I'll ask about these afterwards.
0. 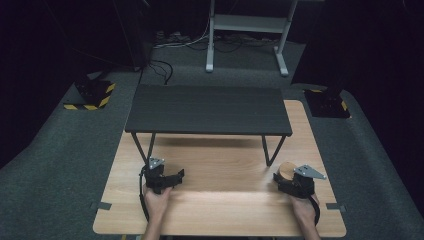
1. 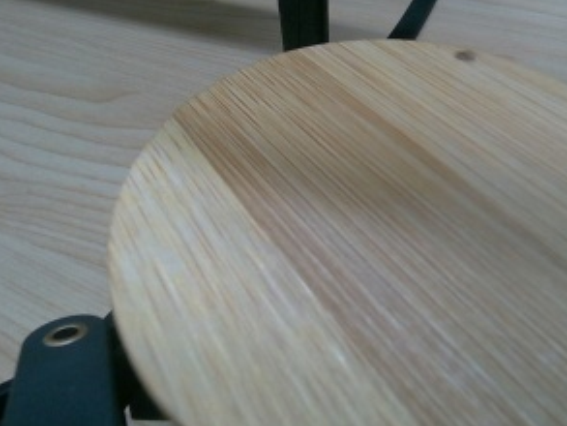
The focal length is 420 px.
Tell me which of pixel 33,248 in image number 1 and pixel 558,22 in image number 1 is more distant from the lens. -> pixel 558,22 in image number 1
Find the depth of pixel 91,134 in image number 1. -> 8 inches
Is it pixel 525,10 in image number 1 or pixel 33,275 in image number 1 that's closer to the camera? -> pixel 33,275 in image number 1
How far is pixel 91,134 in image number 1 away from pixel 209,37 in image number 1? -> 4 inches
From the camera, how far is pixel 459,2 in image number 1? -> 10 inches
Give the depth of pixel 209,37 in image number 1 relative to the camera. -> 10 inches
